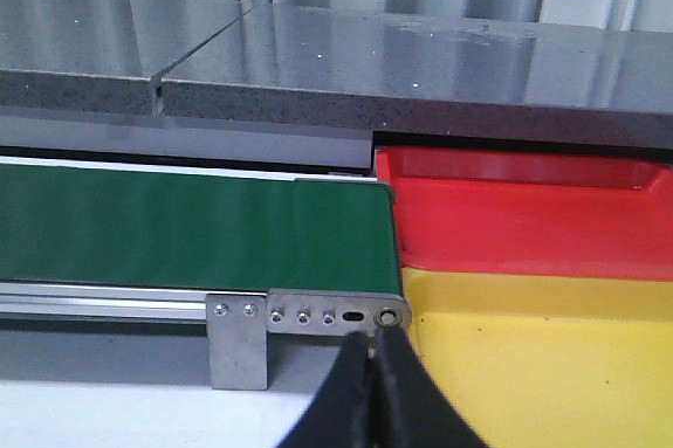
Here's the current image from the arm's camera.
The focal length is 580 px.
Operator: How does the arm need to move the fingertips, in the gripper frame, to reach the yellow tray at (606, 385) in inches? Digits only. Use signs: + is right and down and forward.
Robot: +5.7, +6.2, +8.2
